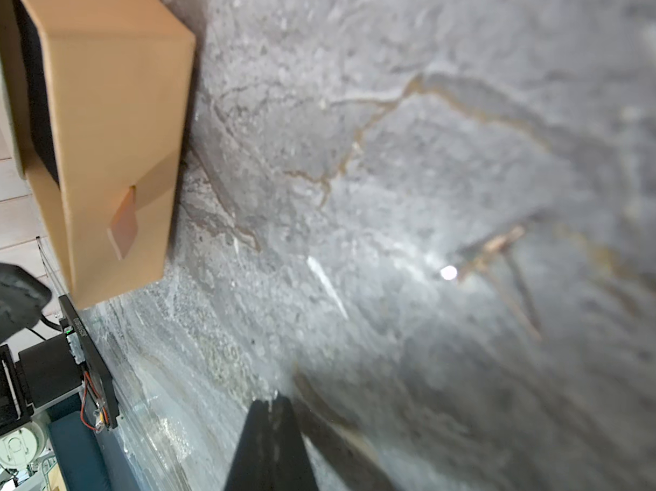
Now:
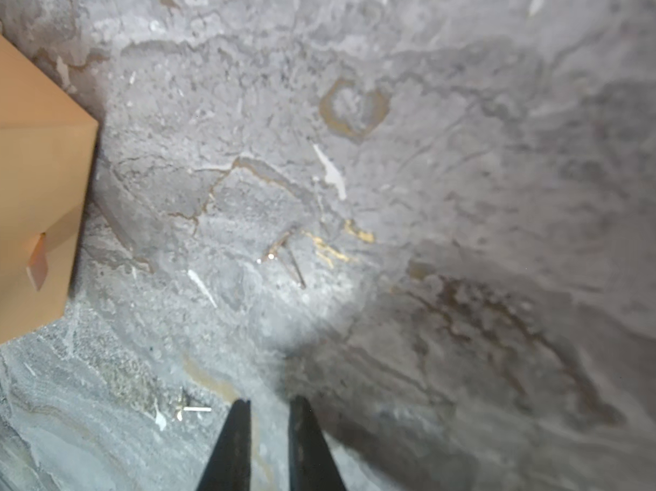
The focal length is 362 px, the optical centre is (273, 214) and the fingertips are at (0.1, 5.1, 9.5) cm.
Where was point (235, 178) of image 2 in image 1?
[409, 116]
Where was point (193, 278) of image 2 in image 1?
[315, 269]
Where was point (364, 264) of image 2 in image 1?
out of view
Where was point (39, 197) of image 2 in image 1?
[122, 139]
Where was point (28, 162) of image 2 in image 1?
[102, 90]
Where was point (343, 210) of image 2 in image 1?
out of view
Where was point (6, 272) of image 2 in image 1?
[91, 229]
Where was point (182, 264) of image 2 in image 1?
[299, 246]
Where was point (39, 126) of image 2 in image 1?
[113, 36]
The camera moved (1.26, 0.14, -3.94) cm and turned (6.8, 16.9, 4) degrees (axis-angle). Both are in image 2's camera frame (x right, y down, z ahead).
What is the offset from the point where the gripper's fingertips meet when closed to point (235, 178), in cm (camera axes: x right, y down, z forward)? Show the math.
Same point in image 1: (409, 116)
Lens distortion: small
Corrected for the turn = (409, 116) rotated by (-6.8, -16.9, -4) degrees = (290, 161)
Shift in x = 290 - 235 = 55 px
Pixels from centre = 290 - 273 = 17 px
Depth = (focal length * move right - pixels from centre * move ahead) / shift = (362 * 1.26 - 17 * (-3.94)) / 55 = (456.12 - (-66.98)) / 55 = 523.1 / 55 = 9.5 cm
Right of the camera = (x - centre x) * depth / focal length = (235 - 273) * 9.5 / 362 = -1.0 cm
Down from the camera = (y - centre y) * depth / focal length = (178 - 214) * 9.5 / 362 = -0.9 cm
From the fingertips = (right, down, depth) - fingertips = (-1.0, -0.9, 9.5) - (0.1, 5.1, 9.5) = (-1.1, -6.0, 0.0) cm
Would the fingertips close on that exact spot? no
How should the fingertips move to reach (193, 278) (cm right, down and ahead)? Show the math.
Same point in image 1: (315, 269)
Lens distortion: small
Corrected for the turn = (315, 269) rotated by (-6.8, -16.9, -4) degrees = (212, 315)
Shift in y = 315 - 278 = 37 px
Pixels from centre = 315 - 214 = 101 px
Depth = (focal length * move down - pixels from centre * move ahead) / shift = (362 * 0.14 - 101 * (-3.94)) / 37 = (50.68 - (-397.94)) / 37 = 448.62 / 37 = 12.1 cm
Right of the camera = (x - centre x) * depth / focal length = (193 - 273) * 12.1 / 362 = -2.7 cm
Down from the camera = (y - centre y) * depth / focal length = (278 - 214) * 12.1 / 362 = 2.1 cm
From the fingertips = (right, down, depth) - fingertips = (-2.7, 2.1, 12.1) - (0.1, 5.1, 9.5) = (-2.8, -3.0, 2.6) cm
Would the fingertips close on that exact spot? no
